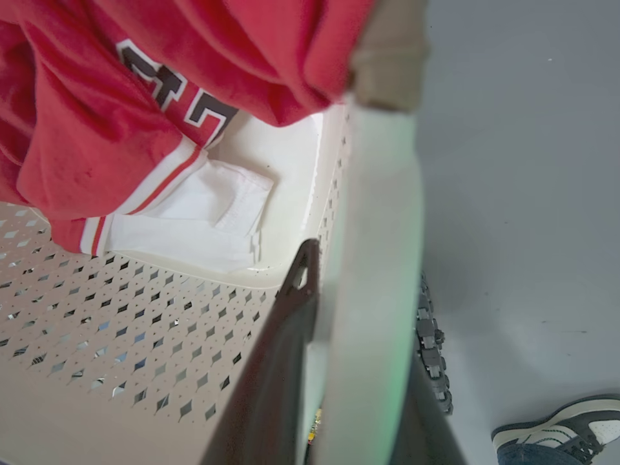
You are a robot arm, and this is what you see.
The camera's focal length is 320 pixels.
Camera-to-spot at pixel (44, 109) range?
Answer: 6.8 inches
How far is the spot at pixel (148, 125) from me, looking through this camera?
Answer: 7.3 inches
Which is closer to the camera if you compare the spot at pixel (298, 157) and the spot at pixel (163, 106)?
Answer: the spot at pixel (163, 106)
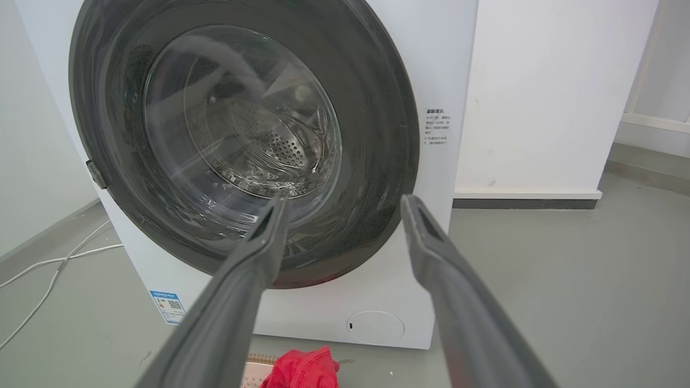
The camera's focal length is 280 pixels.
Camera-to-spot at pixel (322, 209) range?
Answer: 17.3 inches
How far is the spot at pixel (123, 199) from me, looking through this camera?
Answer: 17.9 inches
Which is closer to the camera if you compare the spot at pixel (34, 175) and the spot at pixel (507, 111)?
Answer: the spot at pixel (507, 111)
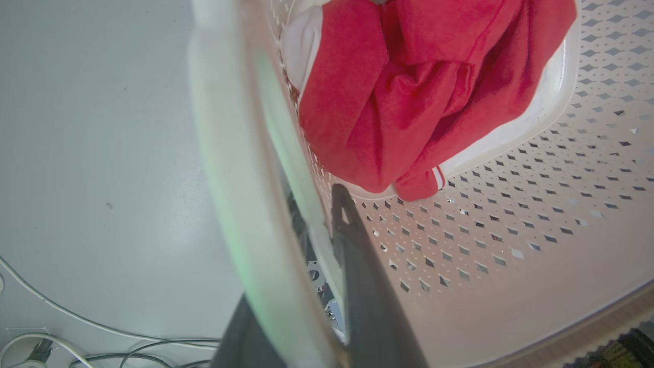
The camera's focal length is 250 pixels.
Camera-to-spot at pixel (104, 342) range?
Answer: 18.1 inches
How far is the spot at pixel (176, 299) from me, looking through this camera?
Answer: 17.7 inches
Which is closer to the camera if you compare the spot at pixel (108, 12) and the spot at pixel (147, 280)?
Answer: the spot at pixel (108, 12)
